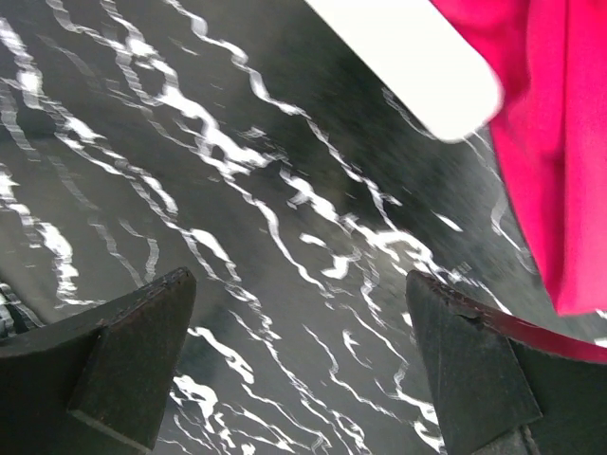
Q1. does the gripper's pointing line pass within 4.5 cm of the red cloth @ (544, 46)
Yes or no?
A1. no

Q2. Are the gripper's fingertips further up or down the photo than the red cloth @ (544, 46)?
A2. down

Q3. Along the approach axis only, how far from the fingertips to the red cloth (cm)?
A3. 5.8 cm

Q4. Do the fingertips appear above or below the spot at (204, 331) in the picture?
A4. above

